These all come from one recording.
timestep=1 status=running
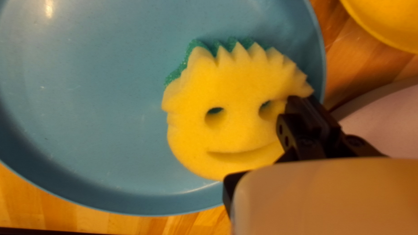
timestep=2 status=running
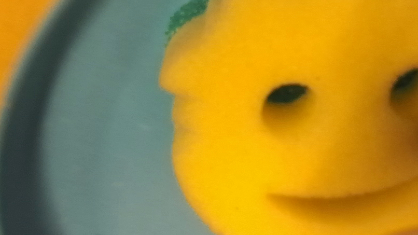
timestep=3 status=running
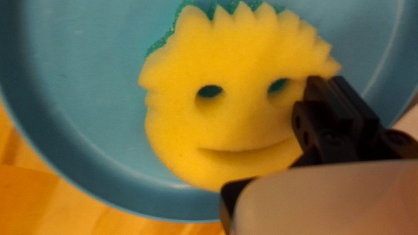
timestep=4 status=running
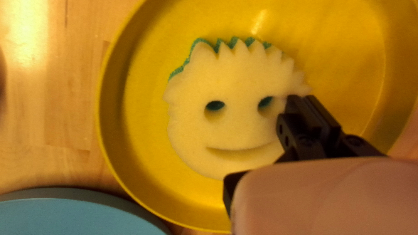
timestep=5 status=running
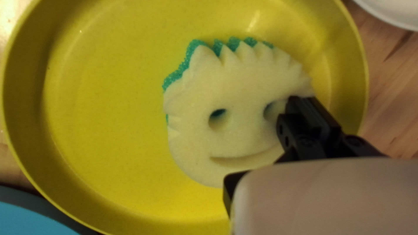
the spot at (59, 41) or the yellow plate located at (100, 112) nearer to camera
The spot at (59, 41)

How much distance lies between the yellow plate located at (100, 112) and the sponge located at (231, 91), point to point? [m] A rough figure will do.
0.10 meters

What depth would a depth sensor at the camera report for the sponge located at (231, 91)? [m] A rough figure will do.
0.14 meters

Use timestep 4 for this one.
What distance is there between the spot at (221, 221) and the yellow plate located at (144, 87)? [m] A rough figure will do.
0.16 meters

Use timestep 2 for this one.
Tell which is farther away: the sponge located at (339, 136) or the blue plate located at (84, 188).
The blue plate

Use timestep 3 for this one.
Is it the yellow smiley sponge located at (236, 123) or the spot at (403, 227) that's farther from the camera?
The yellow smiley sponge located at (236, 123)

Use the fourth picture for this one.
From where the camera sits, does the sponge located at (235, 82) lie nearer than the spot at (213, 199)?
Yes

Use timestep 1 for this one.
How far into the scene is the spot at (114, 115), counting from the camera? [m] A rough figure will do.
0.19 meters

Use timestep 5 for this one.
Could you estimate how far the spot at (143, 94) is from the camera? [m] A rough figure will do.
0.17 meters

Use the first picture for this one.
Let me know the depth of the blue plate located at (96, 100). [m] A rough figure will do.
0.18 meters

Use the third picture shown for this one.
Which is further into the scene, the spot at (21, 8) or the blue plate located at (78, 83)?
The blue plate located at (78, 83)

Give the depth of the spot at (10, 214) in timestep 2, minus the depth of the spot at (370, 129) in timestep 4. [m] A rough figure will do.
-0.04 meters

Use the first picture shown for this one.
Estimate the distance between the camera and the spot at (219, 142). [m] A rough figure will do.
0.16 meters

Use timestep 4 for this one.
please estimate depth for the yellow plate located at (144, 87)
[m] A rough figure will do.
0.17 meters

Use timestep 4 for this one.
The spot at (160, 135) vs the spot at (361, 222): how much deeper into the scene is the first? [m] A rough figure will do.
0.14 meters

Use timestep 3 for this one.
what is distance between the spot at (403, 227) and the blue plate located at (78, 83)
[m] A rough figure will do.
0.16 meters

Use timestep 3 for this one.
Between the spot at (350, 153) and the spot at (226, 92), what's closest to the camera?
The spot at (350, 153)

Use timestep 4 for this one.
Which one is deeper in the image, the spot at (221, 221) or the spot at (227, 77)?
The spot at (221, 221)

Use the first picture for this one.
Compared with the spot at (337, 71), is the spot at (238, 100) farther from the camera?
No

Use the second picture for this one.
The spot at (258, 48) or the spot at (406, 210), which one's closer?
The spot at (258, 48)

